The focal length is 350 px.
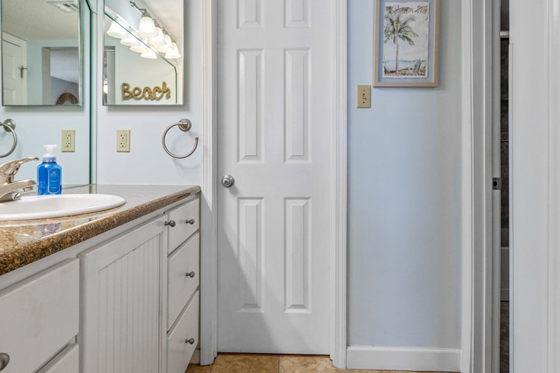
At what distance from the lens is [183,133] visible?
5.70 feet

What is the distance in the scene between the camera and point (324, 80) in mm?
1725

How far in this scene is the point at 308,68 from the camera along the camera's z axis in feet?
5.66

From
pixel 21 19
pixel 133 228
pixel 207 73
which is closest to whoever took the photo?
pixel 133 228

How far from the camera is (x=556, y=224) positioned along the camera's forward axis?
73 cm

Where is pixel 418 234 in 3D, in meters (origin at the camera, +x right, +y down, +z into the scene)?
(0.66, 0.22, 1.74)

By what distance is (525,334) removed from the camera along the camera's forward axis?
84cm

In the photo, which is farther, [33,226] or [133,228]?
[133,228]

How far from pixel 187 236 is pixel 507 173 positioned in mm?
2081

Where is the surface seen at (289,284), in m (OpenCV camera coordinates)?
(0.05, 0.49, 1.83)

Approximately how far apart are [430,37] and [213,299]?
165cm

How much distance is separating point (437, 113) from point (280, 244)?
1.00m

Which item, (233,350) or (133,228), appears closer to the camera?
(133,228)

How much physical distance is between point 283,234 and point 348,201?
0.37 metres

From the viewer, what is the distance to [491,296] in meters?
1.65

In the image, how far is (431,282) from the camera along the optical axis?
1.75m

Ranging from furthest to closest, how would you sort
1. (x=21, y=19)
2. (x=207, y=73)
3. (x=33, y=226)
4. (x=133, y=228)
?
(x=207, y=73)
(x=21, y=19)
(x=133, y=228)
(x=33, y=226)

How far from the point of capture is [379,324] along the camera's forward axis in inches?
70.3

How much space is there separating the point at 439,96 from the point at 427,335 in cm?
115

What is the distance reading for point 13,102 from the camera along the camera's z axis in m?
1.25

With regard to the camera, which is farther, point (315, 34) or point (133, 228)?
point (315, 34)

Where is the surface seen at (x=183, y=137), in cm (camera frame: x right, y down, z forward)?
(-49, -25, 174)

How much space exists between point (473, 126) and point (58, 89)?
1864 mm
